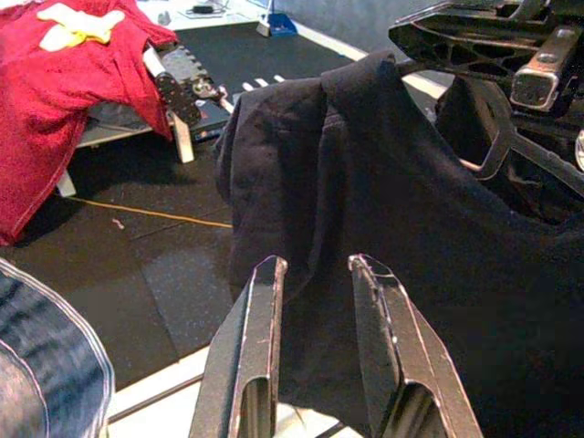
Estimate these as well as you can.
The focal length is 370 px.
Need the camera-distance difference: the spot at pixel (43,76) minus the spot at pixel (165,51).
about -19.2cm
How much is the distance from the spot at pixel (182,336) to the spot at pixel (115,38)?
about 86.9cm
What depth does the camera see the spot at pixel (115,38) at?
about 108.7cm
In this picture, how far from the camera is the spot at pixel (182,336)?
about 94.7cm
